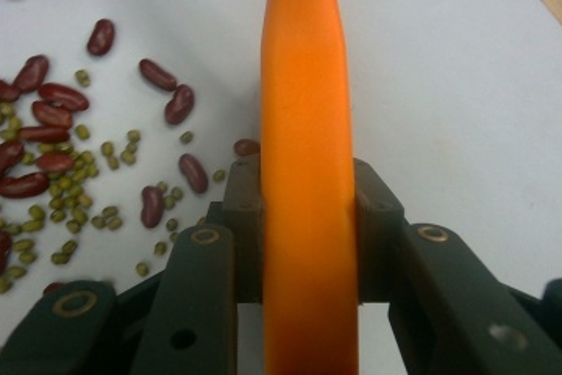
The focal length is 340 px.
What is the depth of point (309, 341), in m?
0.07
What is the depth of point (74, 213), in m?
0.12
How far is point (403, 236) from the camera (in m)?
0.07
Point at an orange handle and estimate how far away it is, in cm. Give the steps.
Location: (311, 282)
Endpoints: (263, 188), (353, 186)
Apparent size = sqrt((353 - 263)**2 + (188 - 186)**2) = 90 px
Actual size ~ 1.8 cm
Distance from the camera = focal length * actual size / apparent size = 340 * 1.8 / 90 = 6.8 cm
